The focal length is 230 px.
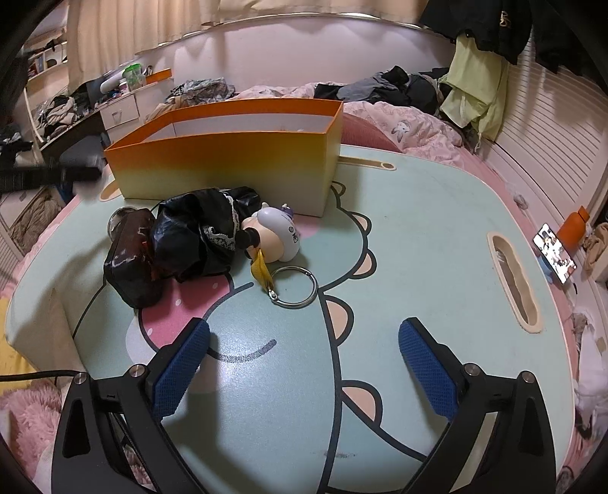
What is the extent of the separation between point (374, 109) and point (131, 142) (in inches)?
26.30

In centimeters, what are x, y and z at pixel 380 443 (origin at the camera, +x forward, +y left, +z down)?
(7.5, -3.5, 8.5)

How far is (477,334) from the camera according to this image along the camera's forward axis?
10.6 cm

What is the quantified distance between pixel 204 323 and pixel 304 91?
112.5 cm

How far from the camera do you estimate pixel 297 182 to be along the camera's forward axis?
0.527ft

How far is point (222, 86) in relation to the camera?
1102 mm

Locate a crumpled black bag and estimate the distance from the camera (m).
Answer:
(198,236), 0.119 m

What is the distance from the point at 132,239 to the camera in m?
0.11

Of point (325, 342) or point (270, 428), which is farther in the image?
point (325, 342)

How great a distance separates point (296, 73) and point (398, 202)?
1374mm

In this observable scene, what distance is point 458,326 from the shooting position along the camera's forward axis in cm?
11.2

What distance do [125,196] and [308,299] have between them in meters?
0.24

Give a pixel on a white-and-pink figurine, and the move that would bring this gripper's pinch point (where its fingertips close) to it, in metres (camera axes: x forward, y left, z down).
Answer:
[275, 237], offset (-0.001, 0.016, -0.046)

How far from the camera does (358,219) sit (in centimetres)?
17.6

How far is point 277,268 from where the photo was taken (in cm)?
14.4

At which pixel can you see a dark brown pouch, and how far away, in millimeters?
[131,262], 101 millimeters

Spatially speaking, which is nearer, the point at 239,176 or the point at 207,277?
the point at 207,277

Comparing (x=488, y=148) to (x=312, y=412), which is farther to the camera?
(x=488, y=148)

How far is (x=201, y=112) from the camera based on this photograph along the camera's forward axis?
0.24 m

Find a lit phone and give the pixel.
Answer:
[553, 252]

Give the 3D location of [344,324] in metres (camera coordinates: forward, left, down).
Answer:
(0.119, -0.022, 0.037)

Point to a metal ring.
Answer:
(294, 286)

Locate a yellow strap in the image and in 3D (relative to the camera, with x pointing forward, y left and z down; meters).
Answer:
(262, 274), at (0.127, 0.022, 0.011)
